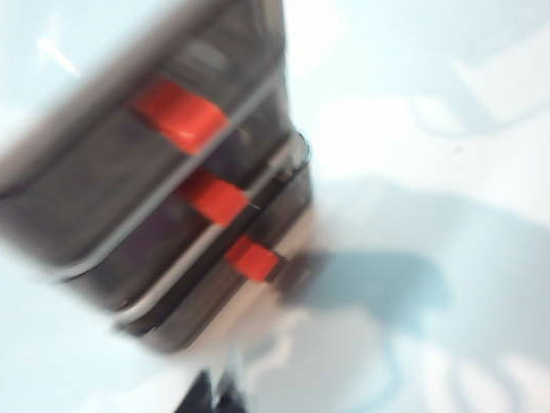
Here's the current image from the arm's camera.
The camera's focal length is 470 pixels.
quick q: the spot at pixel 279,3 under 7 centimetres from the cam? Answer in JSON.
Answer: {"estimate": false}
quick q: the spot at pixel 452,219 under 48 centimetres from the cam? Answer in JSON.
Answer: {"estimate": true}
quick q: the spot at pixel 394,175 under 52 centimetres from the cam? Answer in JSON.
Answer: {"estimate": true}
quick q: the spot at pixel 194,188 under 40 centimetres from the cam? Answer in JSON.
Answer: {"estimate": true}
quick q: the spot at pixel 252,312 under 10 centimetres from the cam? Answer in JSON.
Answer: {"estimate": false}
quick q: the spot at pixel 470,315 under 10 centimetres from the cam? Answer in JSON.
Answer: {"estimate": false}
